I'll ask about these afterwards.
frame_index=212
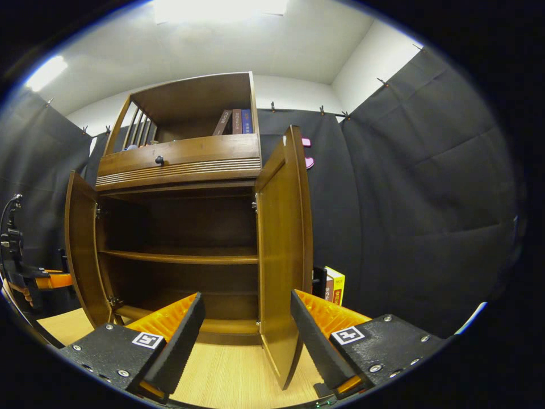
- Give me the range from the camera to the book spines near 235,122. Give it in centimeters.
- 74.4 centimeters.
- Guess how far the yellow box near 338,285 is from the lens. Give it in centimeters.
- 51.9 centimeters.
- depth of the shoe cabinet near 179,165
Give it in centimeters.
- 45.4 centimeters.
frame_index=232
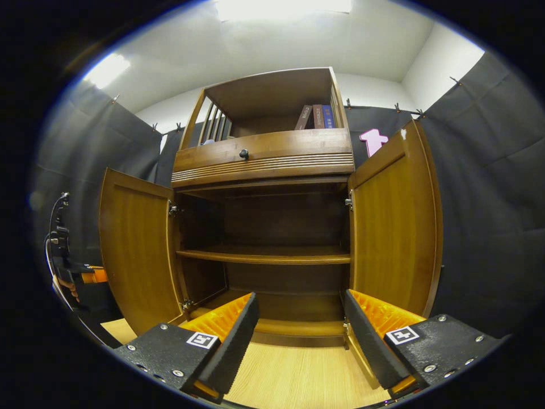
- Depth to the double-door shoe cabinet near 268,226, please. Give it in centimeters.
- 88.5 centimeters.
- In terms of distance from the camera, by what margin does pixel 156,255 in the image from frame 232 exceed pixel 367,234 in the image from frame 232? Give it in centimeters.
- 16.1 centimeters.
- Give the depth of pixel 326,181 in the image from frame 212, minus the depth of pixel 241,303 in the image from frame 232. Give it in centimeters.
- 98.8 centimeters.
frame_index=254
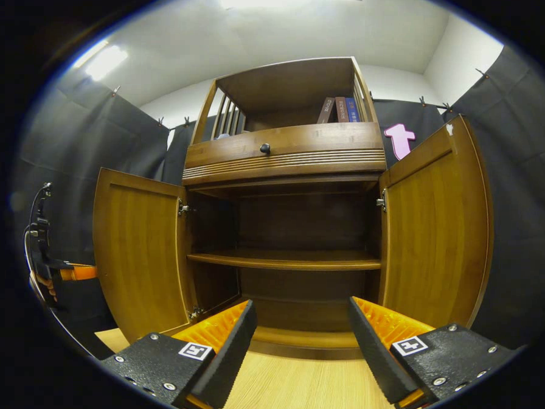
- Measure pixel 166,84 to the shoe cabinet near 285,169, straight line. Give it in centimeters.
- 306.0 centimeters.
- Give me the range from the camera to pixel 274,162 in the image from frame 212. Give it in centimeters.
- 28.2 centimeters.
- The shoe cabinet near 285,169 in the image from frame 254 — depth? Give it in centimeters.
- 45.8 centimeters.
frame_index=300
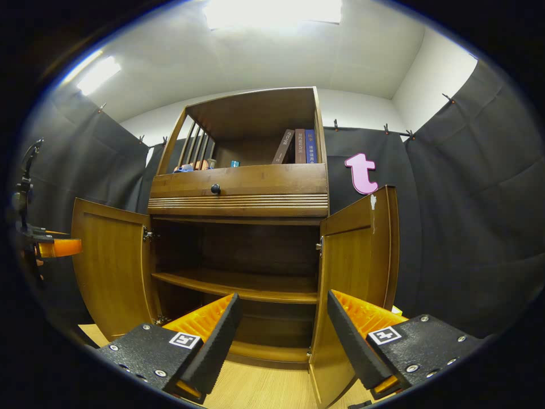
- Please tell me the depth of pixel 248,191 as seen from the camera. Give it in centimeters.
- 46.4 centimeters.
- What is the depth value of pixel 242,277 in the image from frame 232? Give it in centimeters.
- 91.2 centimeters.
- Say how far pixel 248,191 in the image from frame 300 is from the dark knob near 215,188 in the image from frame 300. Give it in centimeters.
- 9.3 centimeters.
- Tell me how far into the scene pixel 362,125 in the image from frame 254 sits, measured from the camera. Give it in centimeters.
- 41.9 centimeters.
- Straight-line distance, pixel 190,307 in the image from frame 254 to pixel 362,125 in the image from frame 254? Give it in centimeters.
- 83.5 centimeters.
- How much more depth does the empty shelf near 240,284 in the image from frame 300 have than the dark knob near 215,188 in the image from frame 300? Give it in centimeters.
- 10.5 centimeters.
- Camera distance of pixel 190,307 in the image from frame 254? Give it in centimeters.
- 55.6 centimeters.
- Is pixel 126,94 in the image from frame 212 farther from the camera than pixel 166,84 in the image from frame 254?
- Nope.
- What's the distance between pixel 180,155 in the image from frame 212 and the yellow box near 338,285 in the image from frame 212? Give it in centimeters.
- 67.5 centimeters.
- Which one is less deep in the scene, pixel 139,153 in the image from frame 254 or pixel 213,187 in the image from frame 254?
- Pixel 213,187 in the image from frame 254.
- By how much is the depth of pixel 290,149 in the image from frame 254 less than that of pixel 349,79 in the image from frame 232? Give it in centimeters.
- 124.7 centimeters.
